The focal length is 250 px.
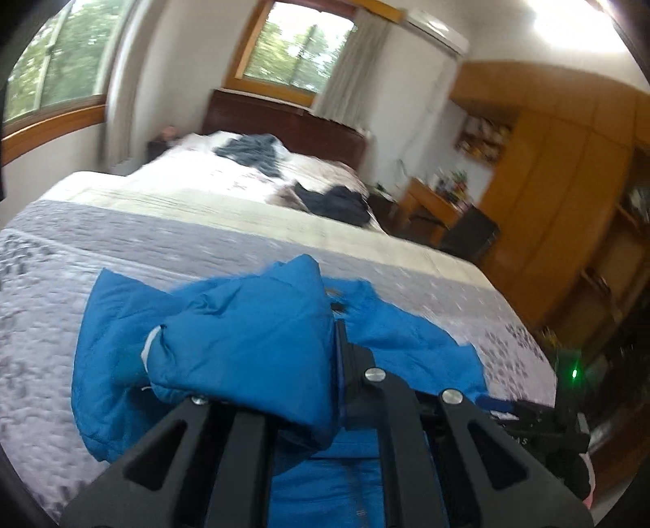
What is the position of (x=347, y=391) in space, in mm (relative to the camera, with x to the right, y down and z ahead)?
(7, 40, 75)

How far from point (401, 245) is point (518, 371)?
1.570 feet

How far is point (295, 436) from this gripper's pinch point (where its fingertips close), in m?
0.067

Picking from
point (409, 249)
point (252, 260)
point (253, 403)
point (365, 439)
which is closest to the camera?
point (253, 403)

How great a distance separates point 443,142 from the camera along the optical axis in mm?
2646

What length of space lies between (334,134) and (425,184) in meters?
1.225

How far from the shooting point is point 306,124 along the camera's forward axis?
7.463ft

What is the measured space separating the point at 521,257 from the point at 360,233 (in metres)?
1.402

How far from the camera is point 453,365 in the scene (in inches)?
13.58

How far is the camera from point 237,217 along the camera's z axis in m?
0.525

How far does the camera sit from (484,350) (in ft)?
1.440

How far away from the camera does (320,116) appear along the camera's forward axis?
87.81 inches

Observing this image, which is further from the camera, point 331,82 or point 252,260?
point 331,82

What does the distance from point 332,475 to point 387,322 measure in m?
0.248

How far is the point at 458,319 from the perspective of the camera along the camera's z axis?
19.32 inches

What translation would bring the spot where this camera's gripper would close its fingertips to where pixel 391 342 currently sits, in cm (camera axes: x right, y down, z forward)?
(9.6, 7.3, 22.4)

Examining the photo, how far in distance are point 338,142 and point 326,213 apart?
79.49 inches

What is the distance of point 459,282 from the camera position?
25.89 inches

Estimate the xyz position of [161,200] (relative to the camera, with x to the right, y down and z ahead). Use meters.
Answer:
(-0.385, -0.163, 0.476)

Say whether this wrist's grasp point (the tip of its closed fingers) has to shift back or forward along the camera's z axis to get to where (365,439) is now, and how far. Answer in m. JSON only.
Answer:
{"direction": "forward", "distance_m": 0.087}

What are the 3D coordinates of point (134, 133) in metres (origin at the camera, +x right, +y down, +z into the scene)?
(-1.607, -1.141, 1.398)

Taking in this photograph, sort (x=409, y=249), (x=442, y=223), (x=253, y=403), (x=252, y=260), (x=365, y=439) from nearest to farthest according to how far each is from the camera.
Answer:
(x=253, y=403) → (x=365, y=439) → (x=252, y=260) → (x=409, y=249) → (x=442, y=223)

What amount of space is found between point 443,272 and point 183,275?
643 millimetres

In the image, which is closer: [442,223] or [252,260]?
[252,260]

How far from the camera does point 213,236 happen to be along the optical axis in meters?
0.443

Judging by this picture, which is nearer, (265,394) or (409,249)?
(265,394)

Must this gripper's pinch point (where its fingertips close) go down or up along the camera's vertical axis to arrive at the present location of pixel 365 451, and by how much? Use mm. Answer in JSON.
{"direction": "down", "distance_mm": 150}
